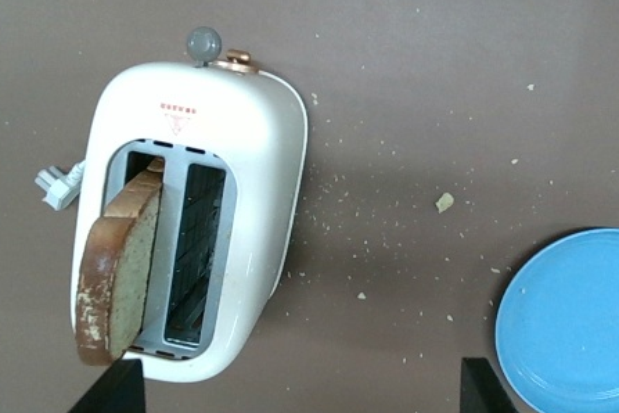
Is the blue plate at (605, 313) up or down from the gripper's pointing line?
For pointing at the blue plate at (605, 313), the required vertical shift in the gripper's frame is down.
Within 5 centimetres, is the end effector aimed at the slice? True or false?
False.
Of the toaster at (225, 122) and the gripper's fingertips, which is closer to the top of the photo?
The toaster at (225, 122) is nearer the top of the photo than the gripper's fingertips.
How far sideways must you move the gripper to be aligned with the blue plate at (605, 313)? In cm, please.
Just about 26.7 centimetres to the right.
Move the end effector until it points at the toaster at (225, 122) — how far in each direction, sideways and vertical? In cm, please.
Move the gripper 6.2 centimetres to the left and 7.4 centimetres up.
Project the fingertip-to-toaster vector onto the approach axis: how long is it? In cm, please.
Roughly 18.6 centimetres ahead of the tips.
